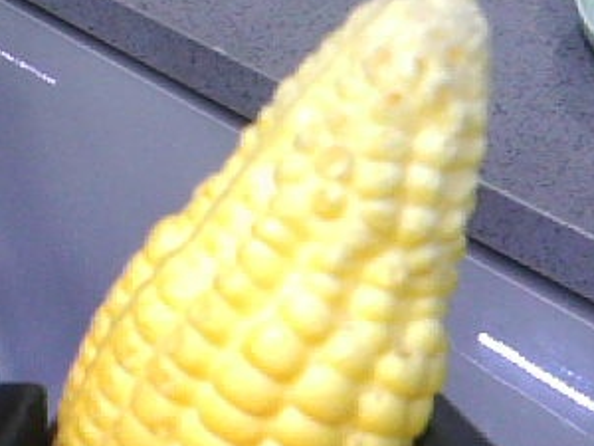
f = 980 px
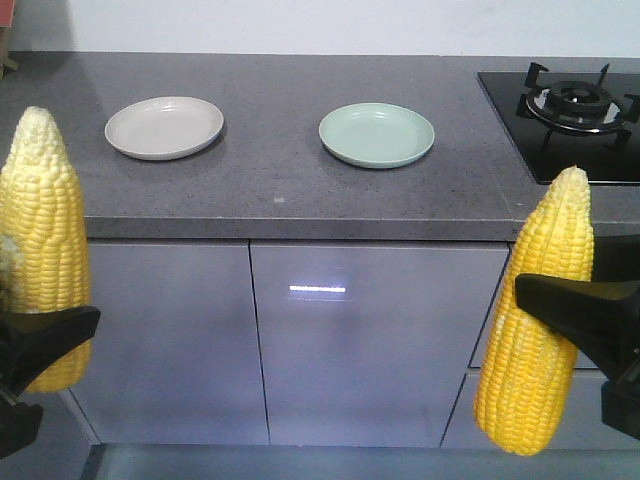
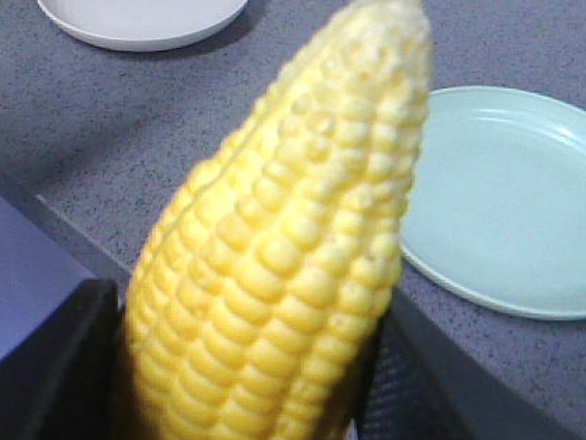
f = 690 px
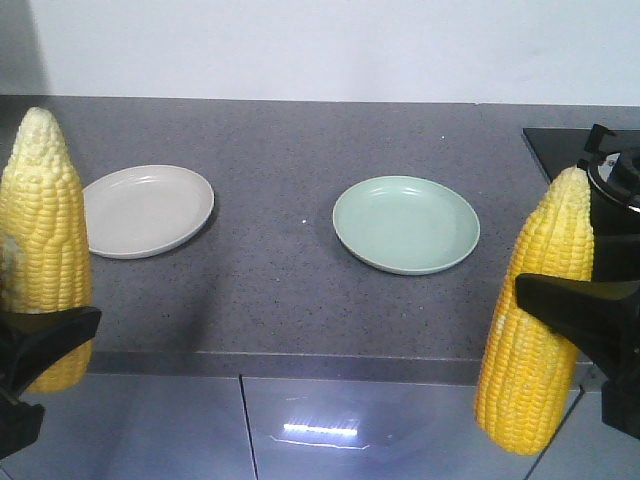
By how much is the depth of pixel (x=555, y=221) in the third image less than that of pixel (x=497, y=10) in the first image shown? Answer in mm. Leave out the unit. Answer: 183
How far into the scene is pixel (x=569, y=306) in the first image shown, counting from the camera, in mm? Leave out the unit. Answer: 584
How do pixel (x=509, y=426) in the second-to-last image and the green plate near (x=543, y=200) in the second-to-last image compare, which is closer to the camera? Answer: pixel (x=509, y=426) in the second-to-last image
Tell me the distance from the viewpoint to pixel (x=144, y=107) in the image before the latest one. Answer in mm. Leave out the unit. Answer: 556
